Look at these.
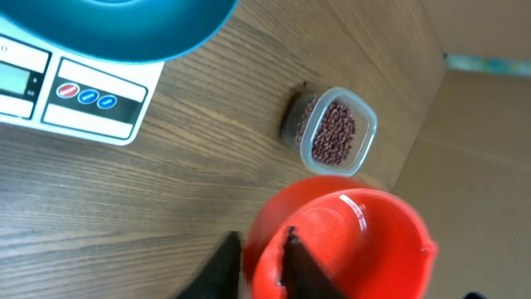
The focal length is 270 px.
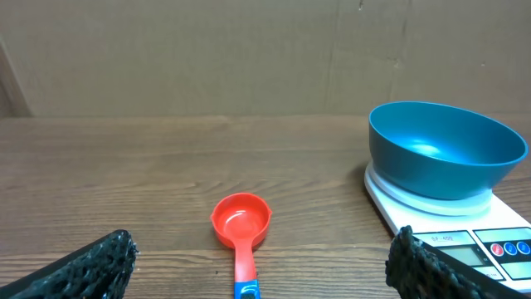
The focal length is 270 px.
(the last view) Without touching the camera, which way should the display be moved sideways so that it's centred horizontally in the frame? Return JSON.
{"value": "left"}
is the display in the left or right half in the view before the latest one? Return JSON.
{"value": "left"}
